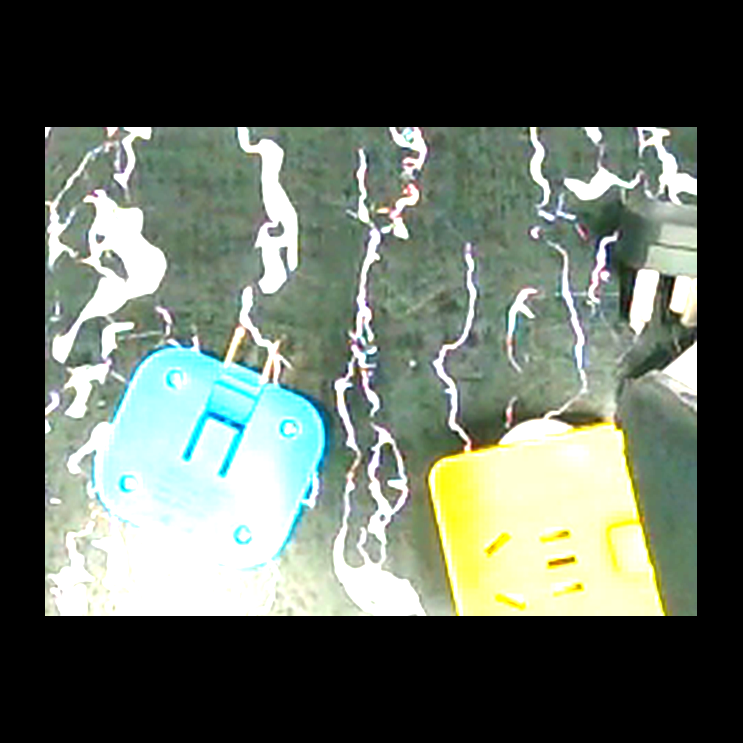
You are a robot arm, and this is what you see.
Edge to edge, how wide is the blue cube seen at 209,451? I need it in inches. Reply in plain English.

2.6 inches or so.

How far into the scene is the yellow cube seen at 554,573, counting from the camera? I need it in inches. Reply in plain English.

The yellow cube seen at 554,573 sits about 10.1 inches away.

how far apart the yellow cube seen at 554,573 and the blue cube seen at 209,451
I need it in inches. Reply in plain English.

Around 4.9 inches, point to point.

